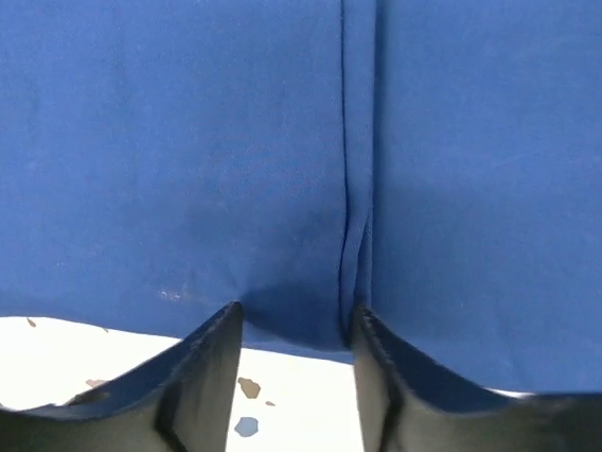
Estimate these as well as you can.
How far does the camera sit from the spot at pixel column 252, row 135 (centimeters)? Just the number.
14.4
Tell me the distance between the spot at pixel column 149, row 438 and the spot at pixel column 426, row 191. Measure in centimeters. Just the number.
11.6
Does the spot at pixel column 377, row 291 or the spot at pixel column 149, row 438 sit farther from the camera?
spot at pixel column 377, row 291
